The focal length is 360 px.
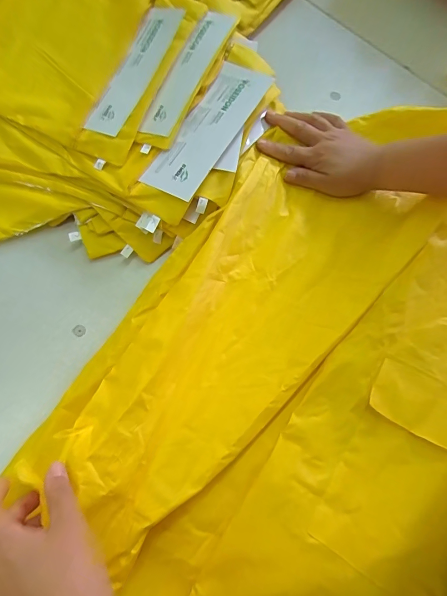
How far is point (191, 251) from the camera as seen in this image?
404mm

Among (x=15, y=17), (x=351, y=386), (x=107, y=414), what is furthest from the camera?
(x=15, y=17)

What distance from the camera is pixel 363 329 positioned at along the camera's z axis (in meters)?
0.402

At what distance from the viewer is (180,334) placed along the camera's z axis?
34.9 cm

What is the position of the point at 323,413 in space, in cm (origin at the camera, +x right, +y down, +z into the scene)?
(10.3, 12.2, 38.0)

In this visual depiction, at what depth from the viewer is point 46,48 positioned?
468 millimetres

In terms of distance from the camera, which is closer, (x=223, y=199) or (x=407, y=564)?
(x=407, y=564)

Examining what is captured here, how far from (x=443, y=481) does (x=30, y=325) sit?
464 millimetres

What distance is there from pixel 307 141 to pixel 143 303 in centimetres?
30.1

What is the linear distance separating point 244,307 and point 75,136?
292mm

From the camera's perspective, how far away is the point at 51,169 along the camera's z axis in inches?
16.73

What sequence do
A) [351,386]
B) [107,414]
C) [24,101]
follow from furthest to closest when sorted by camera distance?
1. [24,101]
2. [351,386]
3. [107,414]

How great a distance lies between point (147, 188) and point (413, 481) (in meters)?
0.412

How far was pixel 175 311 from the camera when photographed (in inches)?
13.71

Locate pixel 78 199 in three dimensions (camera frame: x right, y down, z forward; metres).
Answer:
(-0.175, -0.117, 0.417)

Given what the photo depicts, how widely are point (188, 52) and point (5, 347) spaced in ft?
1.417

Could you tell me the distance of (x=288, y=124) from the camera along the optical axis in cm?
48.1

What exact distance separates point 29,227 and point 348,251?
389 mm

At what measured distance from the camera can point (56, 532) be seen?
23.9cm

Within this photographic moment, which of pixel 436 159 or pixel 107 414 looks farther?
pixel 436 159

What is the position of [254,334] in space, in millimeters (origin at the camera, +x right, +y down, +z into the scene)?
(32, 40, 393)

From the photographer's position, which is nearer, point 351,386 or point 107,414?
point 107,414

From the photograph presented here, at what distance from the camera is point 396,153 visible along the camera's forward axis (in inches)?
16.87
